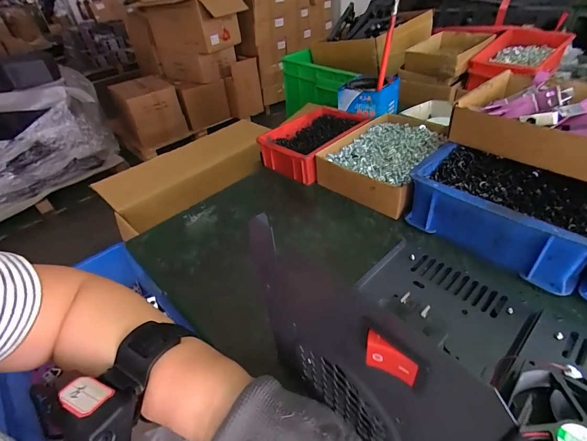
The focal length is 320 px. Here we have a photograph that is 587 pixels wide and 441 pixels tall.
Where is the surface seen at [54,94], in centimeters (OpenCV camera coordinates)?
(-145.5, -76.5, 193.9)

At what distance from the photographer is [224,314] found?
368 mm

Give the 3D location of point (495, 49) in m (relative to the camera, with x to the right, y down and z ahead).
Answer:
(0.496, -0.419, 0.782)

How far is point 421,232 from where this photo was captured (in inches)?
17.63

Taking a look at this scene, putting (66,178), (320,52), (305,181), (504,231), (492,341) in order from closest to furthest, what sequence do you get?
(492,341) → (504,231) → (305,181) → (320,52) → (66,178)

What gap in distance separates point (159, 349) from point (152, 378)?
20 mm

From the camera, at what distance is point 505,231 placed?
36.5 cm

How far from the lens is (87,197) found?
2.140 metres

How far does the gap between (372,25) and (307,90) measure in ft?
1.091

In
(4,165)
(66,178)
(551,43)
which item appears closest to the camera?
(551,43)

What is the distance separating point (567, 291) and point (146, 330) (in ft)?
1.394

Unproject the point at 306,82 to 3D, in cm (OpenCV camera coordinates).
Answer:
(4.7, -50.8, 117.5)

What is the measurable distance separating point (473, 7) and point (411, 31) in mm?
489

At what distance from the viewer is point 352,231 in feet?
1.509

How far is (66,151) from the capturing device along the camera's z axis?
6.791ft

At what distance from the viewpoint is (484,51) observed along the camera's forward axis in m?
0.768

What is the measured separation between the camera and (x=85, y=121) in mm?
2134

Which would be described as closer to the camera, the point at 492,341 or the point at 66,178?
the point at 492,341

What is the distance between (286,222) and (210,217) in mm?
126

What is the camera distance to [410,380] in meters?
0.136

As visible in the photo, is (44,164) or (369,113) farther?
(44,164)

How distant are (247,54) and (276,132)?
235.9 centimetres

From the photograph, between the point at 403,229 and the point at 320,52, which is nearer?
the point at 403,229
